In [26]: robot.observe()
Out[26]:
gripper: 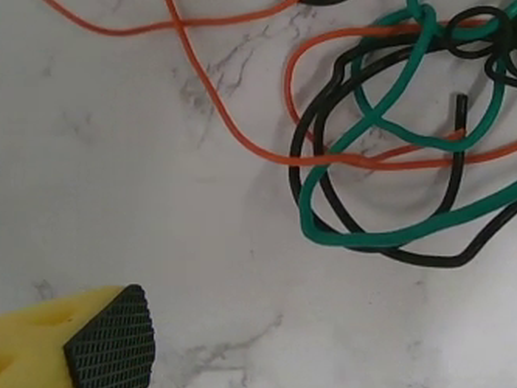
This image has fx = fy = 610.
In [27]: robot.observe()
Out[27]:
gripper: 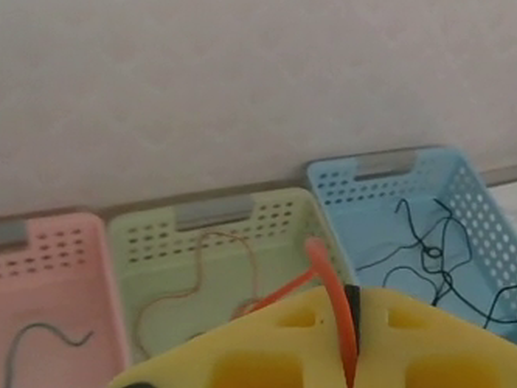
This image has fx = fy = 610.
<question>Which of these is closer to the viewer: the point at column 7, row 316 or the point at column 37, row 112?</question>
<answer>Going with the point at column 37, row 112.</answer>
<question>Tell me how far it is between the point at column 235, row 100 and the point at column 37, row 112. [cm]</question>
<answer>I'd say 16.8 centimetres.</answer>
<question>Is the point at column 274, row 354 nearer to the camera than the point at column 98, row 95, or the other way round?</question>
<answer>The point at column 274, row 354 is in front.</answer>
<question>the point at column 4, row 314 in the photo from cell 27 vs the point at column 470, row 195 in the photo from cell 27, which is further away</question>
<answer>I'd go with the point at column 470, row 195 in the photo from cell 27.</answer>
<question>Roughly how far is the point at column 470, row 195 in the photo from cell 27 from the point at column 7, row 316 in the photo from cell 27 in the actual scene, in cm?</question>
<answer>That's roughly 51.0 centimetres.</answer>
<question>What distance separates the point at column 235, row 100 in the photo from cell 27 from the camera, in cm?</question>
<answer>About 57.5 centimetres from the camera.</answer>
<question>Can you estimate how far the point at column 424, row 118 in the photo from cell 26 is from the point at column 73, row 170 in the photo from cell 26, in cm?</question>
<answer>Roughly 10.7 centimetres.</answer>
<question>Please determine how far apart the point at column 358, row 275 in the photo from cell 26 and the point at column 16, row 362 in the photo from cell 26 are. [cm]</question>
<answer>Approximately 10.5 centimetres.</answer>
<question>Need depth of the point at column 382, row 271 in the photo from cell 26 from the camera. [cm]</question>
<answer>About 16.4 centimetres.</answer>
